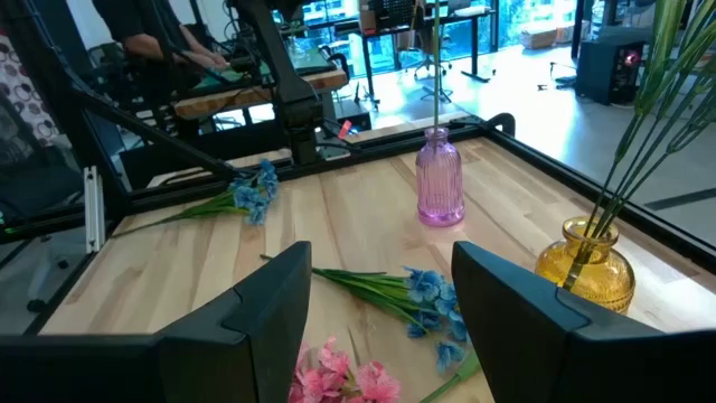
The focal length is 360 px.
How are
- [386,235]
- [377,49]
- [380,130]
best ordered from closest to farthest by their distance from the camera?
[386,235]
[380,130]
[377,49]

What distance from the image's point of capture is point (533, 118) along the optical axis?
299.1 centimetres

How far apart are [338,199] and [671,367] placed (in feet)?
1.867

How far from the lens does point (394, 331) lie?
35.6 cm

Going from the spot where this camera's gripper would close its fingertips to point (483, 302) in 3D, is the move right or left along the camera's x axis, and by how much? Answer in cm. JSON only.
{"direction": "right", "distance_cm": 2.0}

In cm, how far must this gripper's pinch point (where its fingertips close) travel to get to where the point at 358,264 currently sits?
35.0

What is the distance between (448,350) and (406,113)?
325.4 centimetres

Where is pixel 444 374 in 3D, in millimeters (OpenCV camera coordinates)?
(76, 151, 308)

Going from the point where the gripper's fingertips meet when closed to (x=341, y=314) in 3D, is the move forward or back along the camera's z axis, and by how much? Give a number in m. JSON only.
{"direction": "forward", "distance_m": 0.277}

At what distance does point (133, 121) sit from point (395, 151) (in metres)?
0.474

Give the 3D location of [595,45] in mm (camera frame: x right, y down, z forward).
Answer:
(1989, -1262, 2976)

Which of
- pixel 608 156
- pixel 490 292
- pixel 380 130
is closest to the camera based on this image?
pixel 490 292

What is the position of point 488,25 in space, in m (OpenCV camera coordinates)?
(1.657, -2.157, 4.509)

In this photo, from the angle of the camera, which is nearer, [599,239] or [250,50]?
[599,239]

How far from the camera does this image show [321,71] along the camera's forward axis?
164.0cm

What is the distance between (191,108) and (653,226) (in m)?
1.650

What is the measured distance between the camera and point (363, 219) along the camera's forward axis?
0.540m

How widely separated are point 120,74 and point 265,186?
4.778 feet

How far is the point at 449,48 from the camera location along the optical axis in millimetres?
4409

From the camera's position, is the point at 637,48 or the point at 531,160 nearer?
the point at 531,160

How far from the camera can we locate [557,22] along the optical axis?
427.8 cm

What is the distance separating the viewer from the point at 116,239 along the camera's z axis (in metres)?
0.605

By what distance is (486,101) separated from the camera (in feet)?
11.643

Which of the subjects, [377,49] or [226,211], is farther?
[377,49]

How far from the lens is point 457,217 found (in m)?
0.493

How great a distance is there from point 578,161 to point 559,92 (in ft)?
5.110

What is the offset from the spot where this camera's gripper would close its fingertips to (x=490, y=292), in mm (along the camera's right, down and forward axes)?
(20, 3, -26)
